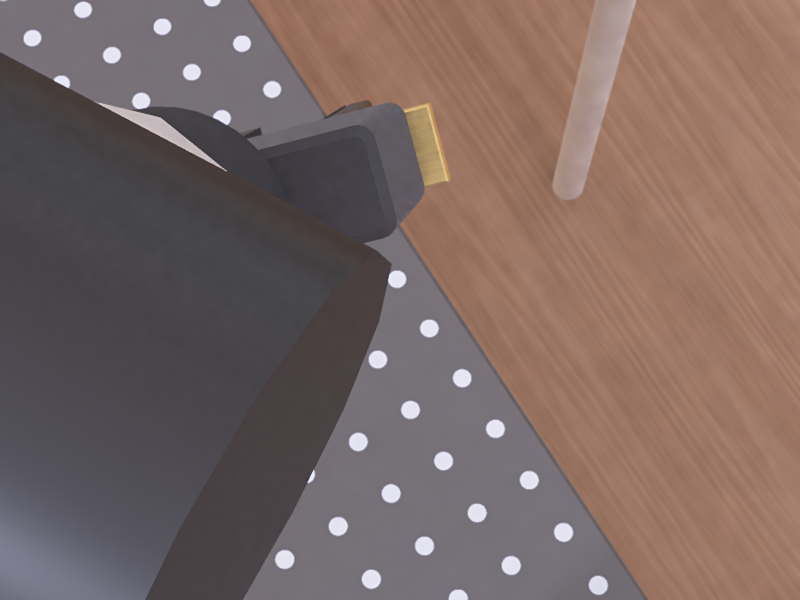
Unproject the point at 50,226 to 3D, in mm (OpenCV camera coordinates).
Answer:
(-53, -11, 302)

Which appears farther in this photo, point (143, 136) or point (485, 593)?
point (485, 593)

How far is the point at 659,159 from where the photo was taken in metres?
1.803

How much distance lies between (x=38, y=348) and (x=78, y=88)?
741 mm

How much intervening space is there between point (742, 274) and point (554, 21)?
29.4 centimetres

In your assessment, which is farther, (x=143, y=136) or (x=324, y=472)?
(x=324, y=472)

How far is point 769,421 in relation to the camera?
1734mm

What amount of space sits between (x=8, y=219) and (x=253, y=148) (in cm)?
17.0

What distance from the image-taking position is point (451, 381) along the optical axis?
0.974 meters

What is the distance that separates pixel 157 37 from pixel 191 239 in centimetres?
73.5

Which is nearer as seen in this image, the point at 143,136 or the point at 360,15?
the point at 143,136

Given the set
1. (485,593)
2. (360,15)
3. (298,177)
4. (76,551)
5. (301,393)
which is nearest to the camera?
(76,551)

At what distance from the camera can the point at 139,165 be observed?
1.044 feet

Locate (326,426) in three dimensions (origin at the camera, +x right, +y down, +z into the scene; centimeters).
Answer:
(-1.4, 2.4, 37.3)

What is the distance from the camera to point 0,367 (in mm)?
292

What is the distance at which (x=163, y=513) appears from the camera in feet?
0.938

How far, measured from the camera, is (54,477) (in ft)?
0.947

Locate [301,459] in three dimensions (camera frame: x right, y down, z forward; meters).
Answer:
(-0.018, 0.029, 0.364)

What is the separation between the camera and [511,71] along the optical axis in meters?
1.827

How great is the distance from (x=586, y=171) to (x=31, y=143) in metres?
1.443

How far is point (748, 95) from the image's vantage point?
1.821m

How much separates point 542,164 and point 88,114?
4.879 feet

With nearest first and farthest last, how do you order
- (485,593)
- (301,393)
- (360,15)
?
1. (301,393)
2. (485,593)
3. (360,15)
